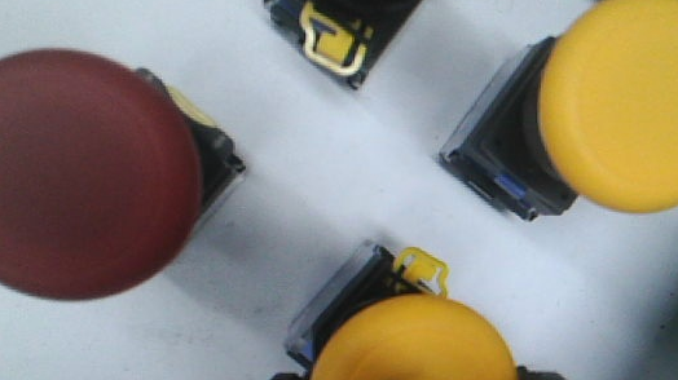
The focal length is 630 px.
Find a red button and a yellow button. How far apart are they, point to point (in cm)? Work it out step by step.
Red button: at (98, 176), depth ≈ 9.6 cm
Yellow button: at (642, 95), depth ≈ 11.0 cm
Gap in the image plane ≈ 8.8 cm
Depth gap = 11.0 - 9.6 = 1.4 cm
Straight-line distance = sqrt(gap in the image plane^2 + depth gap^2) = sqrt(8.8^2 + 1.4^2) = 8.9 cm
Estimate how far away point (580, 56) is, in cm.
10.8
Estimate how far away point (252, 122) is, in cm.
17.1
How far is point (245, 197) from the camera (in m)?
0.172
